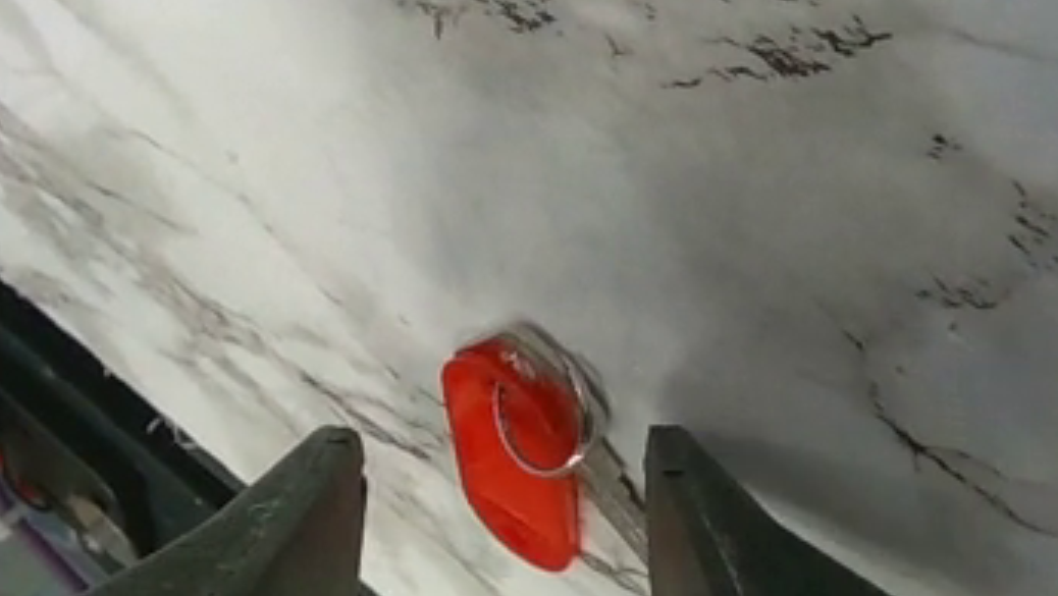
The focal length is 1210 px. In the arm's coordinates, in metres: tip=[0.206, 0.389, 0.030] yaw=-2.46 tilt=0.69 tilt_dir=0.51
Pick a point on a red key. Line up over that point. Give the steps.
Red key: at (515, 459)
Where the gripper would land: (577, 377)
Gap right in the picture ≈ -0.007 m
Gap up in the picture ≈ -0.019 m
Picture right, in the arm's axes = (cos(yaw), sin(yaw)) = (cos(-2.46), sin(-2.46)) = (-0.777, -0.630)
Picture up, in the arm's axes = (-sin(yaw), cos(yaw)) = (0.630, -0.777)
Move = gap right × picture right + gap up × picture up = -0.007 × (-0.777, -0.630) + (-0.019) × (0.630, -0.777) = (-0.007, 0.019) m
Goal = tip + move = (0.206, 0.389) + (-0.007, 0.019) = (0.199, 0.408) m
Length of the move = √((-0.007)² + 0.019²) = 0.02025 m
Lined up to begin with (within 0.02 m)? 0.02025 ≥ 0.02, so no
